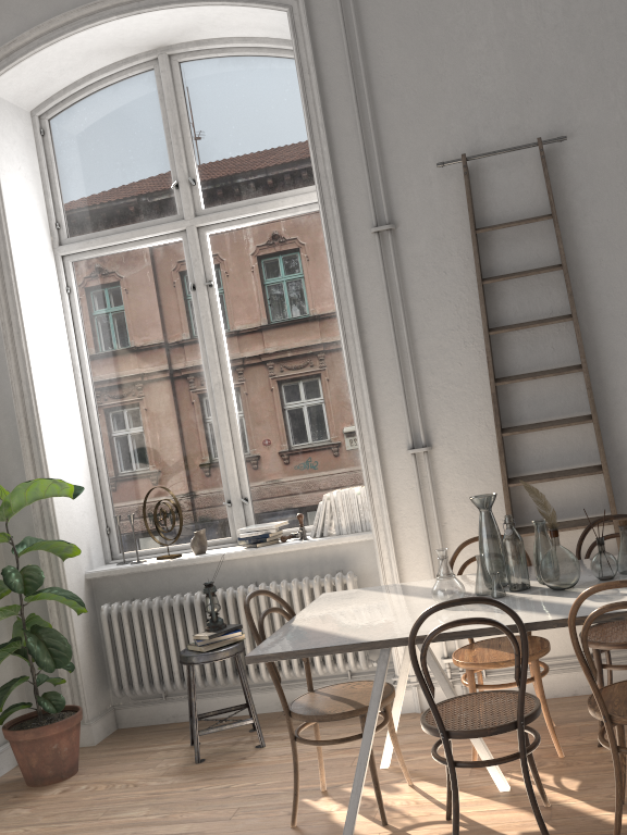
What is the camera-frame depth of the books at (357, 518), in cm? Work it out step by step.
Edge pixels: (357, 487), (356, 533)
True size parallel to the image plane: about 26.2 cm
Apparent size = sqrt((357 - 356)^2 + (533 - 487)^2) = 46 px
Focal length: about 970 px
Distance from the camera = focal length * true size / apparent size = 970 * 26.2 / 46 = 552.5 cm
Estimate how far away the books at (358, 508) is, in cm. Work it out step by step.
Edge pixels: (359, 486), (359, 532)
True size parallel to the image plane: about 26.1 cm
Apparent size = 532 - 486 = 46 px
Distance from the camera = focal length * true size / apparent size = 970 * 26.1 / 46 = 550.4 cm
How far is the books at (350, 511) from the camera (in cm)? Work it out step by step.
Edge pixels: (349, 487), (351, 533)
True size parallel to the image plane: about 26.2 cm
Apparent size = sqrt((351 - 349)^2 + (533 - 487)^2) = 46 px
Distance from the camera = focal length * true size / apparent size = 970 * 26.2 / 46 = 552.5 cm
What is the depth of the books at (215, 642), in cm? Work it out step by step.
Edge pixels: (187, 647), (244, 637)
True size parallel to the image plane: about 30.5 cm
Apparent size = sqrt((244 - 187)^2 + (647 - 637)^2) = 58 px
Distance from the camera = focal length * true size / apparent size = 970 * 30.5 / 58 = 510.1 cm
